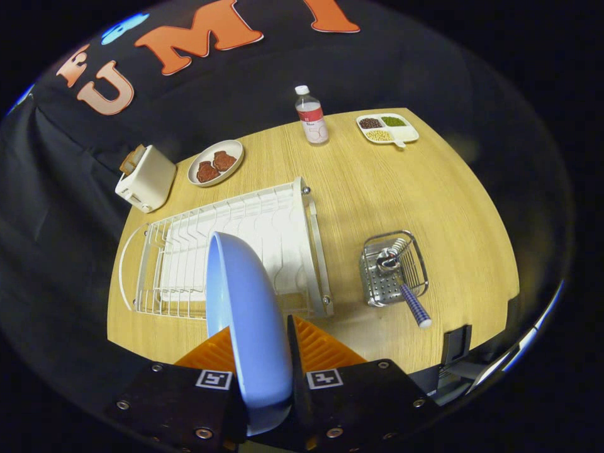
(1) Figure out whether the surface at [297, 380] or the surface at [414, 347] is nearer the camera.
A) the surface at [414, 347]
B) the surface at [297, 380]
Solution: B)
(2) Which is farther from the spot the photo was taken from, the surface at [103, 243] or the surface at [382, 224]?
A) the surface at [382, 224]
B) the surface at [103, 243]
Solution: B)
(3) What distance is the surface at [288, 80] from the camera at?
A) 49.0 cm
B) 81.6 cm
Solution: A)
(4) From the camera's point of view, is the surface at [240, 139] or the surface at [364, 331] farther away?
A) the surface at [364, 331]
B) the surface at [240, 139]
Solution: B)
(5) Next, the distance between the surface at [240, 139] and the surface at [297, 380].
A) 72.4 cm
B) 128.7 cm
C) 228.8 cm
Solution: A)
